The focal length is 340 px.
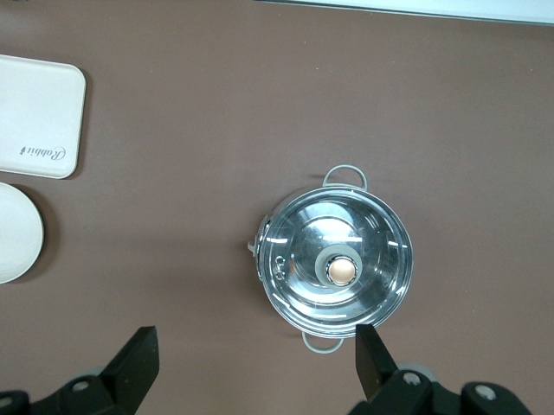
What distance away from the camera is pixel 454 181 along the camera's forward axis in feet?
2.149

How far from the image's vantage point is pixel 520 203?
657 millimetres

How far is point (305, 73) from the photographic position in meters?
0.647

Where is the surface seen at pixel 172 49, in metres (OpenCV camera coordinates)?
(-0.206, -0.309, 0.644)

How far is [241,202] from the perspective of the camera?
65.6 cm

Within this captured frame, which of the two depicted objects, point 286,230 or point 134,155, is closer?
point 286,230

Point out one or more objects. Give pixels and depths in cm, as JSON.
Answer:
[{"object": "lidded pot", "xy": [336, 259], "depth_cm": 48.5}]

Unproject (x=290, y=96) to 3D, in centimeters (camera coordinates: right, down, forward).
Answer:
(2.2, -21.8, 64.8)

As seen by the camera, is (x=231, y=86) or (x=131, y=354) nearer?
(x=131, y=354)

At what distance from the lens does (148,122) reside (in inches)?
25.58

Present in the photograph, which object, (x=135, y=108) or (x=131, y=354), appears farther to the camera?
(x=135, y=108)

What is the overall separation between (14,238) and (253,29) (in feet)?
2.030

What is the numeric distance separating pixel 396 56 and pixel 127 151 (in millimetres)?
556

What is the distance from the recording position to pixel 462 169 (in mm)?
654

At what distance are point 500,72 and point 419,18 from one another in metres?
0.190

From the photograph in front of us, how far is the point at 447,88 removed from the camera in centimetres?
64.8

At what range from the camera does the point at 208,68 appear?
646 mm

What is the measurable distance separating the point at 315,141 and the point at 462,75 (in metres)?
0.315
